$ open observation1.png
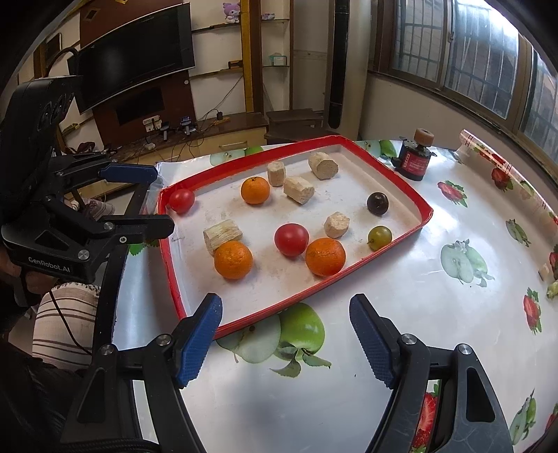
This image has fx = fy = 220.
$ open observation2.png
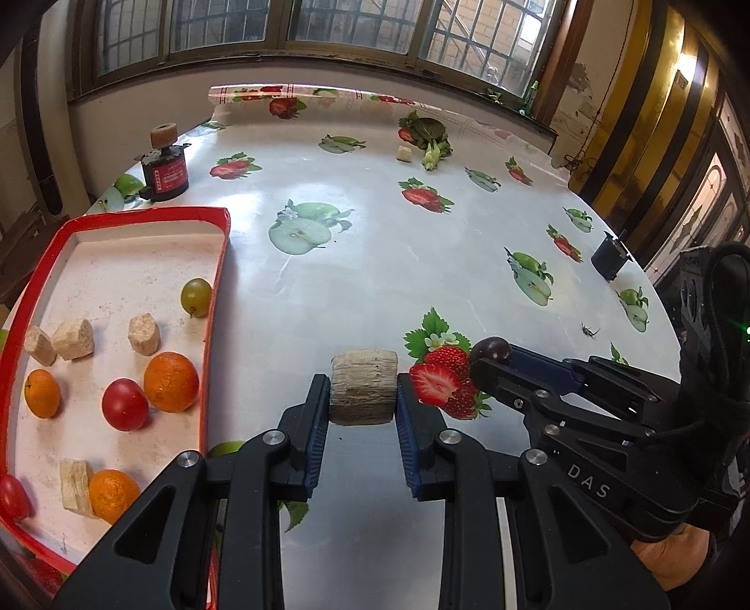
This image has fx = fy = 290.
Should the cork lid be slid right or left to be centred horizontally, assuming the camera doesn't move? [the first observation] left
